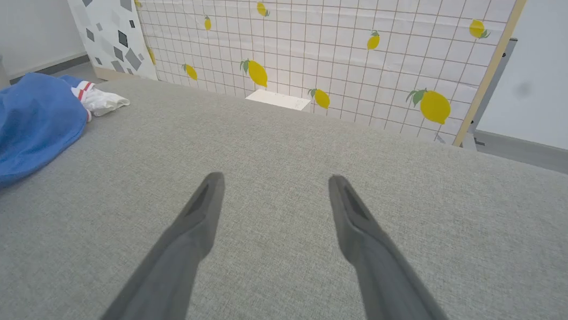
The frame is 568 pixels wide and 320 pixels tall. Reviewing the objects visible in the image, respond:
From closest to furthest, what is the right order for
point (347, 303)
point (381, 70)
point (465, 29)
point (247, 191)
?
point (347, 303), point (247, 191), point (465, 29), point (381, 70)

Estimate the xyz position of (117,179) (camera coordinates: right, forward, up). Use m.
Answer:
(-0.165, 0.250, -0.020)

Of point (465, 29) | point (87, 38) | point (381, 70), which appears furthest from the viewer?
point (87, 38)

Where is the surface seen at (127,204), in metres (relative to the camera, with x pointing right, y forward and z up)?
(-0.140, 0.226, -0.040)

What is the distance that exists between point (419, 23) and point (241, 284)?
0.698 metres

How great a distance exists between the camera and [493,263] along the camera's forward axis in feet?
0.641

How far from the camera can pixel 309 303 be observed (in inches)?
6.66

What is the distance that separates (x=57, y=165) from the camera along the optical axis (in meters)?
0.269

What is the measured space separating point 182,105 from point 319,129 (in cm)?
21.0

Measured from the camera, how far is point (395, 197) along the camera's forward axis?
0.788 ft

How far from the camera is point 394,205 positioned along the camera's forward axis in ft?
0.762

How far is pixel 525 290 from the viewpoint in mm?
181

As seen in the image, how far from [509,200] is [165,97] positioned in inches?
17.58

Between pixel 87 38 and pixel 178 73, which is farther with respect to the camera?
pixel 87 38

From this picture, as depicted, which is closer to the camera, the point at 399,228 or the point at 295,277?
the point at 295,277

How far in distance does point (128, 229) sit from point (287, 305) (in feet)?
0.453

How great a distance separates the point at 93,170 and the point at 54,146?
3.08 inches

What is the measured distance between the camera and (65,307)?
0.158 meters

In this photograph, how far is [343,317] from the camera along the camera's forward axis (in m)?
0.163

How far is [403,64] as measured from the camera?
0.693 meters

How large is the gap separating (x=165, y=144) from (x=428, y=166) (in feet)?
0.932

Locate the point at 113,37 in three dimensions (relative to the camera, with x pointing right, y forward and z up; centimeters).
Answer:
(-77.4, 112.8, 55.9)

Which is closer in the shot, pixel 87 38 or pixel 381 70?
pixel 381 70
